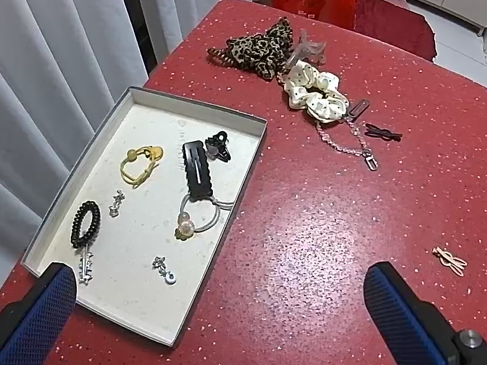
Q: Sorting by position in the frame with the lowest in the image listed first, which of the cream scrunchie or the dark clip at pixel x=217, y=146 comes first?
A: the dark clip
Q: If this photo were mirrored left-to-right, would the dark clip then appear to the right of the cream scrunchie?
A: yes
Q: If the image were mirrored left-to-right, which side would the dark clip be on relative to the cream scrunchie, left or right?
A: right
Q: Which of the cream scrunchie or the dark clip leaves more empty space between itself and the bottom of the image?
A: the cream scrunchie
